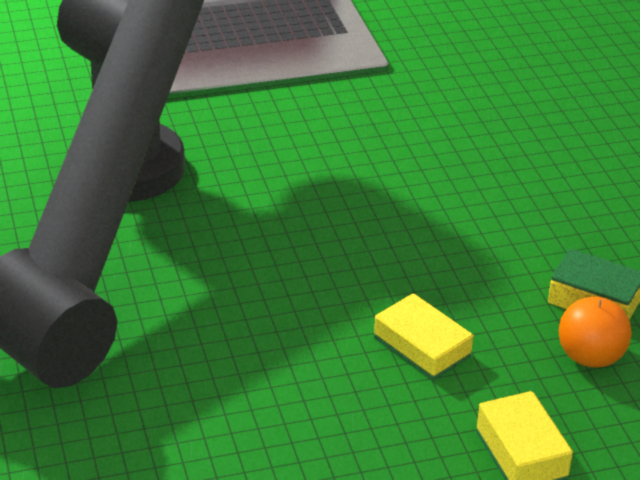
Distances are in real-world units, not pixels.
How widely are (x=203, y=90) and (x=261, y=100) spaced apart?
3.01 inches

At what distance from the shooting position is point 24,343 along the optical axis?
1.558 metres

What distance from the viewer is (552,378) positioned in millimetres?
1684

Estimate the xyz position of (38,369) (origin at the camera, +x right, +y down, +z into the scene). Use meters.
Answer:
(-0.273, 0.126, 1.559)

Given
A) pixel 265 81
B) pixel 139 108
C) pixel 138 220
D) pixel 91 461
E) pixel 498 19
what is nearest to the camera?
pixel 91 461

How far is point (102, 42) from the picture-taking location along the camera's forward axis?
1.784 m

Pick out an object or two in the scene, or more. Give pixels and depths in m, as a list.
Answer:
- sponge [423,336]: 1.682 m

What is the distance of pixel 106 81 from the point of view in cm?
170.8

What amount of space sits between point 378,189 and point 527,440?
1.577 ft

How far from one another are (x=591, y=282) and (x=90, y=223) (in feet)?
1.792

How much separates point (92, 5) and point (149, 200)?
9.80 inches

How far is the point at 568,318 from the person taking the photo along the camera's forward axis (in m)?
1.676

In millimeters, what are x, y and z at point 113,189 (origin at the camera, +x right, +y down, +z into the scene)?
(-213, -52, 1654)

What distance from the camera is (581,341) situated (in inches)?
65.38

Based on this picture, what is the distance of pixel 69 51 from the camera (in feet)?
7.115

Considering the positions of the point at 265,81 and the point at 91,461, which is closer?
the point at 91,461

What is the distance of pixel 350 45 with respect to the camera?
2.179 m

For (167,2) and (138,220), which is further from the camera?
(138,220)
